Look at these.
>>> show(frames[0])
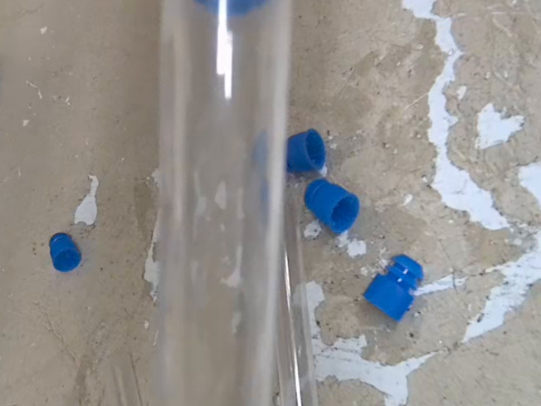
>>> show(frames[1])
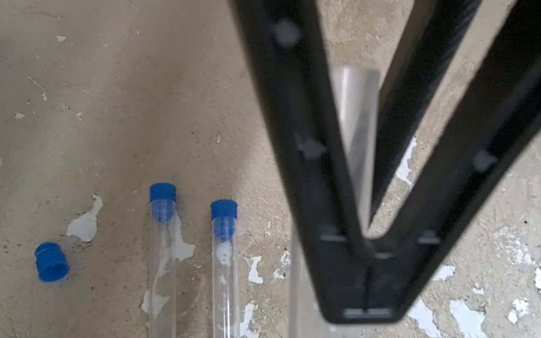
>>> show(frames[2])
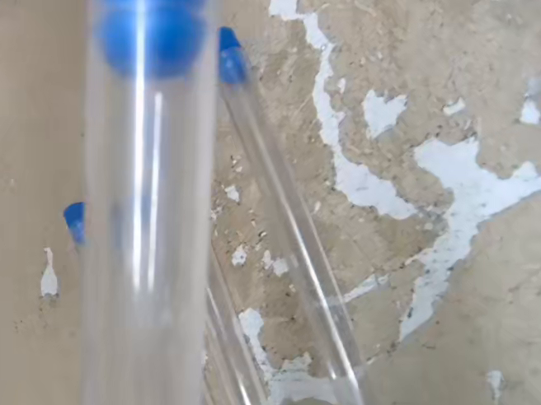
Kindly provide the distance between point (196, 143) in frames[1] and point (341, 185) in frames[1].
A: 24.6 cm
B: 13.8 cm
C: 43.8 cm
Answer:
A
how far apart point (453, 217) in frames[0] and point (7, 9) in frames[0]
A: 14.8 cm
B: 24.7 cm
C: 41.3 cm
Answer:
C
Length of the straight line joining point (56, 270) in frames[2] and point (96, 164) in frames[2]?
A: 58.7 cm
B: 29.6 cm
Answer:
B
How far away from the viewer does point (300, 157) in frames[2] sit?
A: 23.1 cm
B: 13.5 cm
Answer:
A
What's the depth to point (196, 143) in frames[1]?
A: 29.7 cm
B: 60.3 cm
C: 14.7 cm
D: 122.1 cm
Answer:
A
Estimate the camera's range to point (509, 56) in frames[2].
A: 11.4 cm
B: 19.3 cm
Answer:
B
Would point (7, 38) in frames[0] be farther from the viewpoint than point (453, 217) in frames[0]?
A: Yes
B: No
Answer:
A
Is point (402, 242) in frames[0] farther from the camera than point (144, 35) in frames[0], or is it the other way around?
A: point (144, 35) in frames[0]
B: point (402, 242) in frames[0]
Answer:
A
